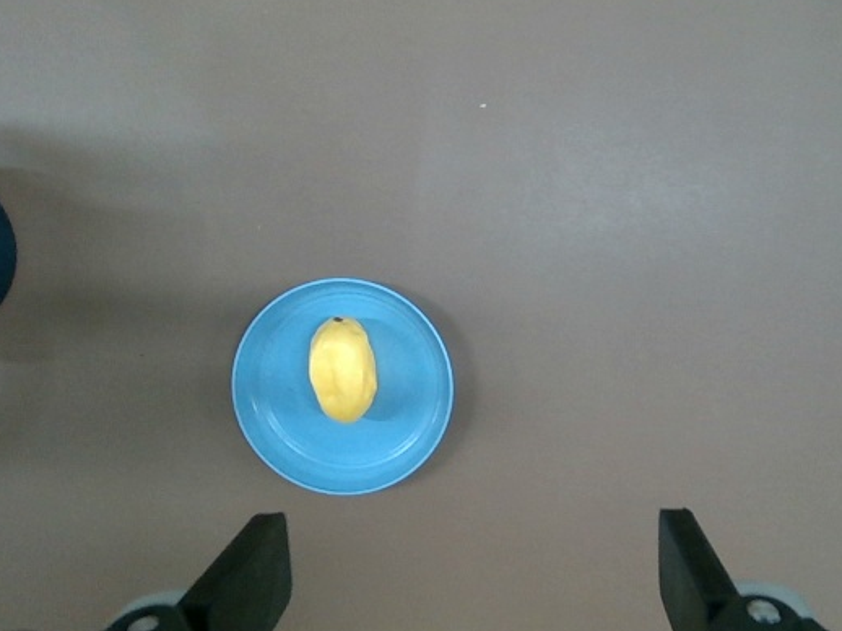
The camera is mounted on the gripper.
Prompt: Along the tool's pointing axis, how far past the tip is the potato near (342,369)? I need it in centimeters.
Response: 35.5

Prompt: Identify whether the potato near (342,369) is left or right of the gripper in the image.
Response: left

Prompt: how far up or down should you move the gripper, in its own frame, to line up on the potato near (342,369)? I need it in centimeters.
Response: down: 4.5

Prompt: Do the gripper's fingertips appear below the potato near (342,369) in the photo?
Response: yes

